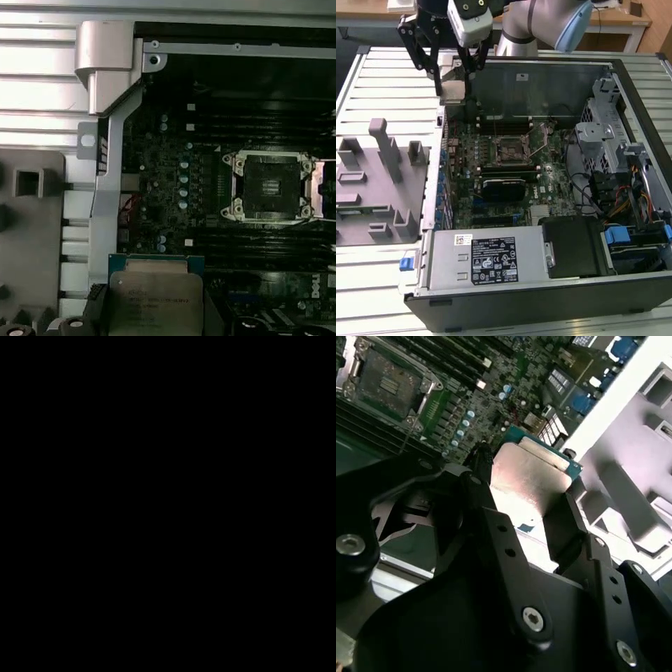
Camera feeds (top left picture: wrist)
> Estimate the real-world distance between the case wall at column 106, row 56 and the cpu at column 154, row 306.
14.1 centimeters
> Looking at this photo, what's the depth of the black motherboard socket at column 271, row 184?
35.7 centimeters
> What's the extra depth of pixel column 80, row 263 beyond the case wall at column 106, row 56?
16.1 centimeters
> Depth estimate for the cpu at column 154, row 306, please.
15.2 centimeters
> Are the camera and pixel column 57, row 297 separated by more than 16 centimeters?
Yes
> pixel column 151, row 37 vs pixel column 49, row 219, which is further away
Pixel column 49, row 219
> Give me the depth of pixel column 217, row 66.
23.4 centimeters
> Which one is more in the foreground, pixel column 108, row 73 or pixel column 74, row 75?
Pixel column 108, row 73
